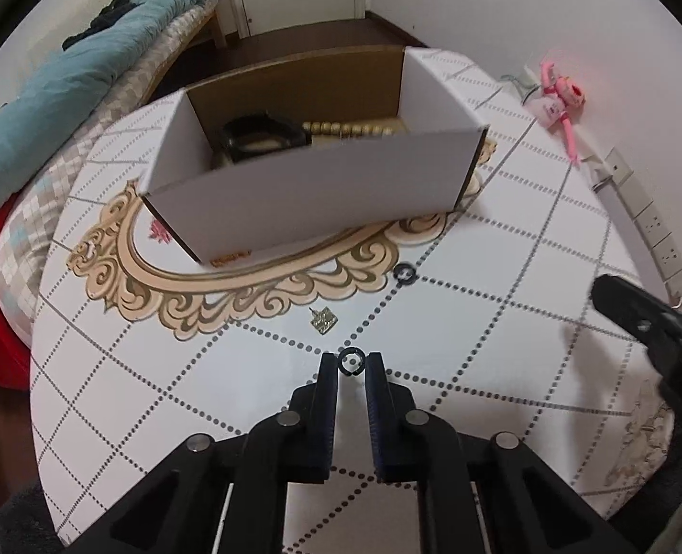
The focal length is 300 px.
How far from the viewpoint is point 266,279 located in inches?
6.64

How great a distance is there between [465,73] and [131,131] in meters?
0.429

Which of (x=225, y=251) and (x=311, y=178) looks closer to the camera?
(x=311, y=178)

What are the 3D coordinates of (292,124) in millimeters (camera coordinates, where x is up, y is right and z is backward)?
(111, -36, -192)

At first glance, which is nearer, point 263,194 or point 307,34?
point 263,194

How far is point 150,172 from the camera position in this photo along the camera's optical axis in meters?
0.119

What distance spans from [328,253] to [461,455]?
0.441 ft

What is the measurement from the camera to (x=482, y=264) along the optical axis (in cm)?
16.6

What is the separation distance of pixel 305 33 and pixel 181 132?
194.0cm

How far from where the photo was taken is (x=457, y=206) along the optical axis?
0.609 feet

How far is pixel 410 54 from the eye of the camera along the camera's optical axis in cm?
16.7

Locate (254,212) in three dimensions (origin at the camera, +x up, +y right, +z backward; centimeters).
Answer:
(3.4, -4.5, -14.7)

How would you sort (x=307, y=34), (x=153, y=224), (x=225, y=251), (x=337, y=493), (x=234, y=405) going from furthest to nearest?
(x=307, y=34)
(x=153, y=224)
(x=225, y=251)
(x=234, y=405)
(x=337, y=493)

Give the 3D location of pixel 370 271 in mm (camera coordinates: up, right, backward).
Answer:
(3, 17, -168)

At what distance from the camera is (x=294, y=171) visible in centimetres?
12.8

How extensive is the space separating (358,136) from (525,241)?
14.9 centimetres

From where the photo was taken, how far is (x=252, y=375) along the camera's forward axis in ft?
0.475

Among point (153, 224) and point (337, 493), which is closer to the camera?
point (337, 493)

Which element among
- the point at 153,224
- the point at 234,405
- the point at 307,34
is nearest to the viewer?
the point at 234,405

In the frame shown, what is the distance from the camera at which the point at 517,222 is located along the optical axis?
17.9 cm

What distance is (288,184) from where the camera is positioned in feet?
0.443

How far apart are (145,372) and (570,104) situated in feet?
3.007
